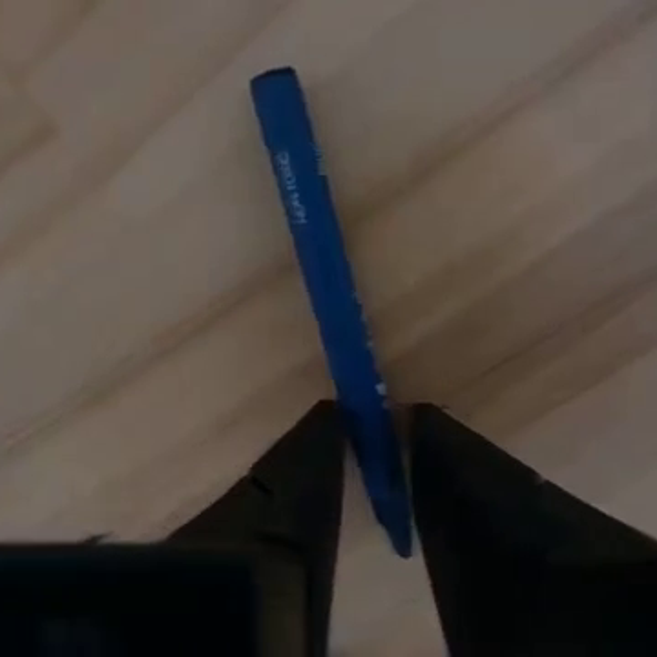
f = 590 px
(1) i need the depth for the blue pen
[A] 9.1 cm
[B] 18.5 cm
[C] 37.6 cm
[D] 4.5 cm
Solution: [A]
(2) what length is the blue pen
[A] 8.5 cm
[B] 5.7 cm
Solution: [A]
